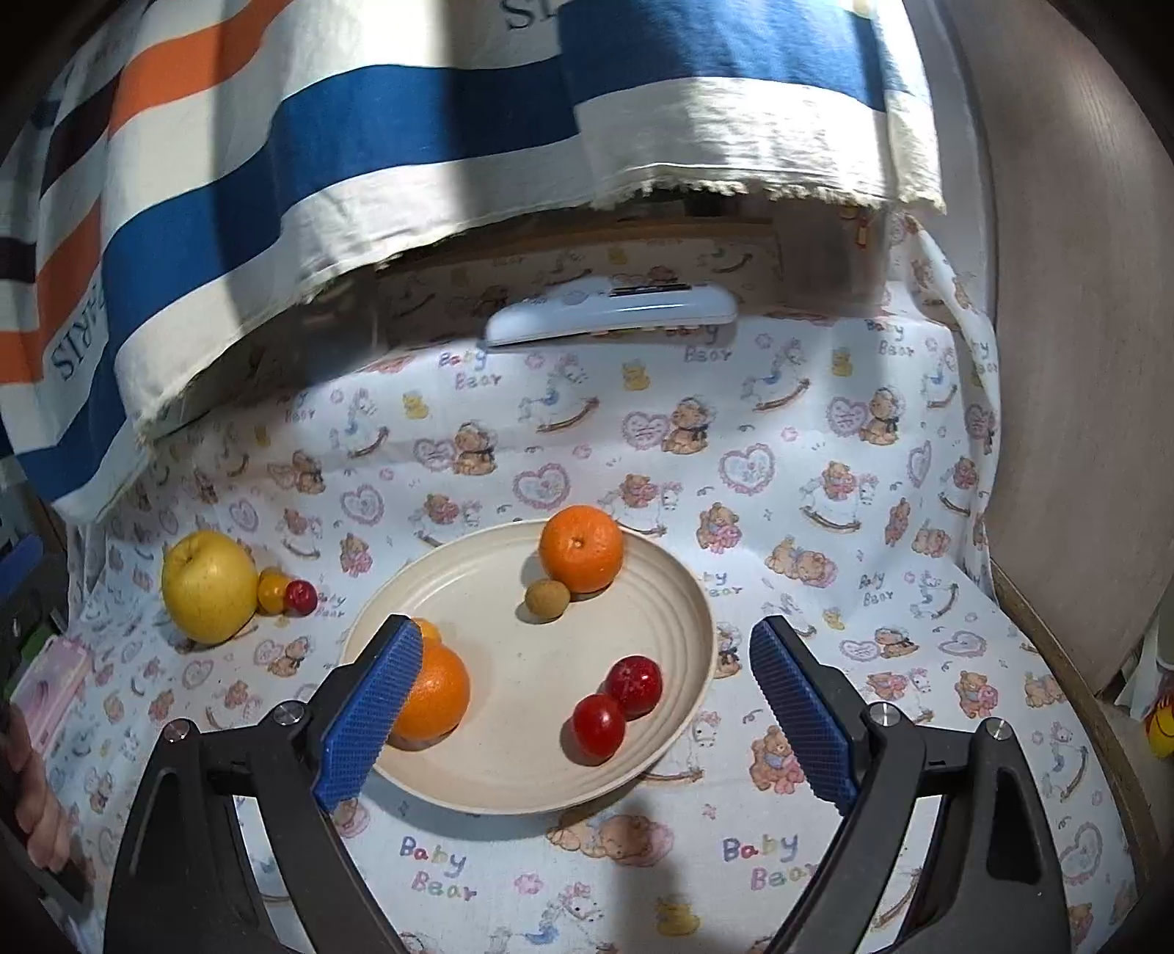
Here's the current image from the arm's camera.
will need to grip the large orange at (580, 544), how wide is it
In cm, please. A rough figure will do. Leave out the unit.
5
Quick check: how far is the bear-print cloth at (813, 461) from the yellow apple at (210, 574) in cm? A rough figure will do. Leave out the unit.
41
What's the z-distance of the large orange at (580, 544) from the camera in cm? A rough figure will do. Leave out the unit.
25
